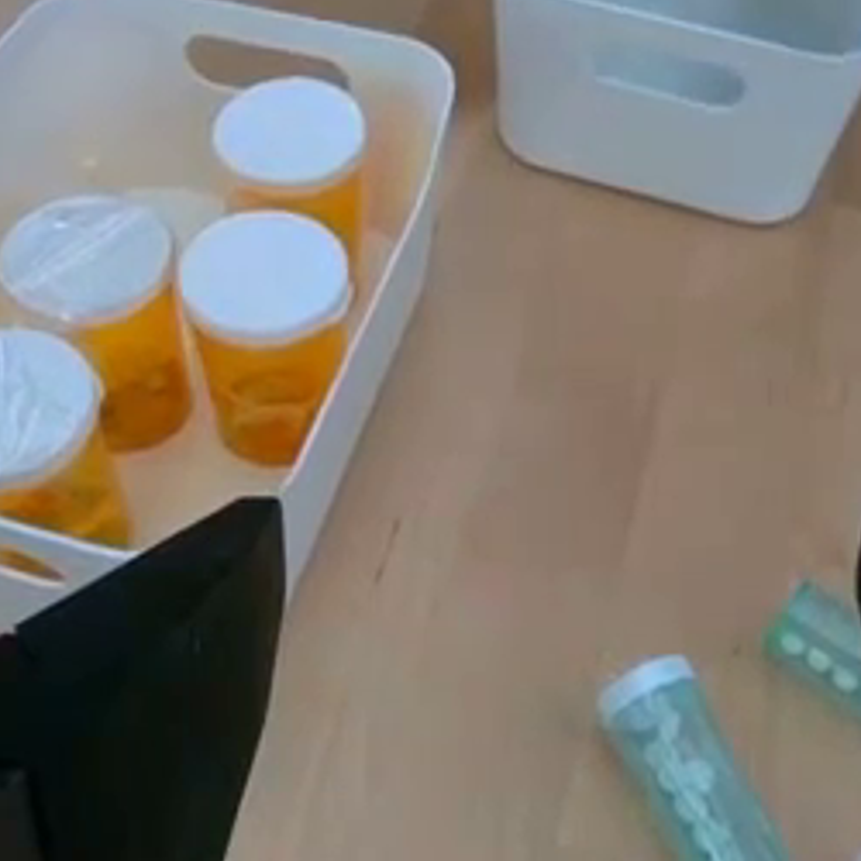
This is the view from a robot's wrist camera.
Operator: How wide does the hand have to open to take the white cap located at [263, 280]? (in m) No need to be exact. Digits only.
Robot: 0.04
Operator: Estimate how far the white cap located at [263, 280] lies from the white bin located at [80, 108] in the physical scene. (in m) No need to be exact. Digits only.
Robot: 0.13
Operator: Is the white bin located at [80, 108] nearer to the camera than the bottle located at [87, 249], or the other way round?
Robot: bottle
